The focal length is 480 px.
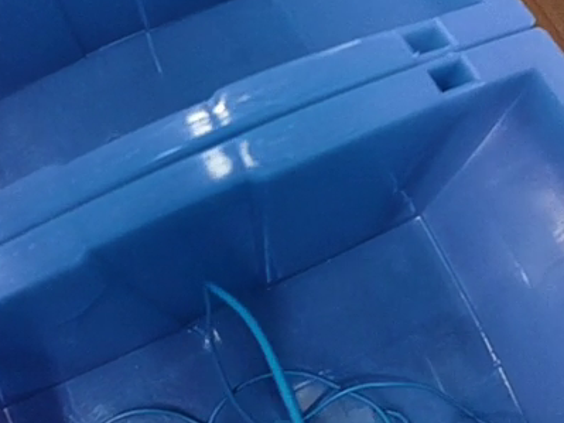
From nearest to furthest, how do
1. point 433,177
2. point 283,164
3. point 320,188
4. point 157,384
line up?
point 283,164 → point 320,188 → point 433,177 → point 157,384

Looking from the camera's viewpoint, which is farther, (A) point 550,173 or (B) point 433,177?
(B) point 433,177

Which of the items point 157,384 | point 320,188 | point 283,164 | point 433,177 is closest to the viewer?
point 283,164

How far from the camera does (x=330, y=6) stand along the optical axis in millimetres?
199

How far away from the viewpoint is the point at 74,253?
3.47 inches

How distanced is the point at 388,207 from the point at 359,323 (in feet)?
0.178

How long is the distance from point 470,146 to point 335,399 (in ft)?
0.364

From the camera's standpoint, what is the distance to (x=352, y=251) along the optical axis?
202 millimetres

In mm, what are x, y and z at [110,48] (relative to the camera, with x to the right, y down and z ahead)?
(-92, -87, 237)

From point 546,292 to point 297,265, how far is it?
0.301 ft

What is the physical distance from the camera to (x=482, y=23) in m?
0.109

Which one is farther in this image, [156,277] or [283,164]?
[156,277]

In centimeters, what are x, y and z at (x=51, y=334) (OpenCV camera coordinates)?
(-6.4, 3.3, 12.0)

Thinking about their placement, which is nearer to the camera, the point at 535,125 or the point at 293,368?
the point at 535,125

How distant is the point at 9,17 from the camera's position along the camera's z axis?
0.186 meters

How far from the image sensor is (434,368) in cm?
18.5

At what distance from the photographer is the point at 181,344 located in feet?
0.615

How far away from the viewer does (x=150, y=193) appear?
0.092 metres

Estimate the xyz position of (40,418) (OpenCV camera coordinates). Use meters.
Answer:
(-0.104, 0.087, 0.174)

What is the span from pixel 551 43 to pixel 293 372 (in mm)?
148

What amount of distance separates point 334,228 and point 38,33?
0.565 ft

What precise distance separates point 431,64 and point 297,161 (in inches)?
1.57

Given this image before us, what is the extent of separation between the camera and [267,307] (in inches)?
7.60
